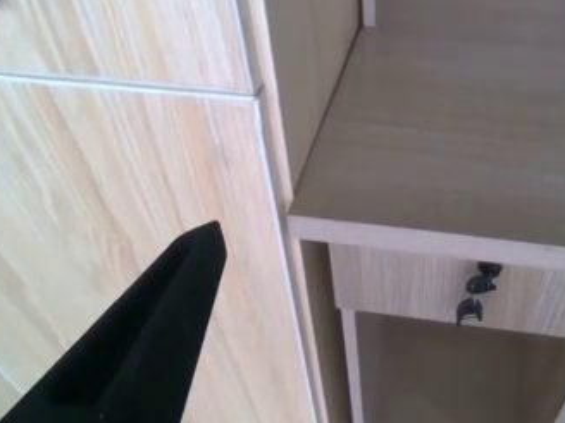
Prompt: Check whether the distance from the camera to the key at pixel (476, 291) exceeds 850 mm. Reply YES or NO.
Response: NO.

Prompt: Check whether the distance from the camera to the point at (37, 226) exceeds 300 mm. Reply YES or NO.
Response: YES.

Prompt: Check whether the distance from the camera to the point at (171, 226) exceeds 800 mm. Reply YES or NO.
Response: NO.

